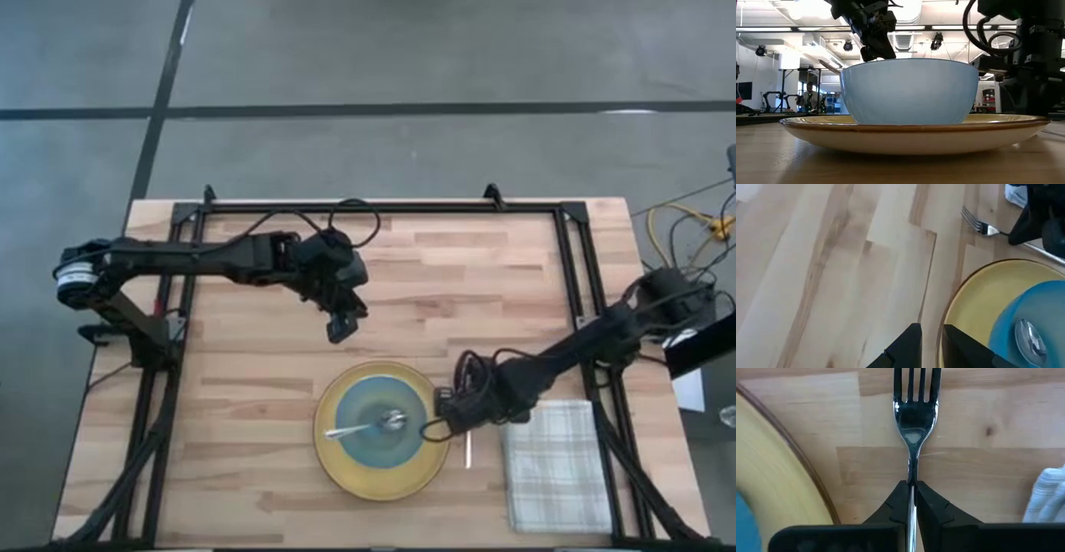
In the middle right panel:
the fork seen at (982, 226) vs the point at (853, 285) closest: the point at (853, 285)
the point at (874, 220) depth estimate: 13 inches
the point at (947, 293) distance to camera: 12 inches
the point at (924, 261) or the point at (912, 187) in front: the point at (924, 261)
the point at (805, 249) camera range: 11 inches
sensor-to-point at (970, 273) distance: 13 inches
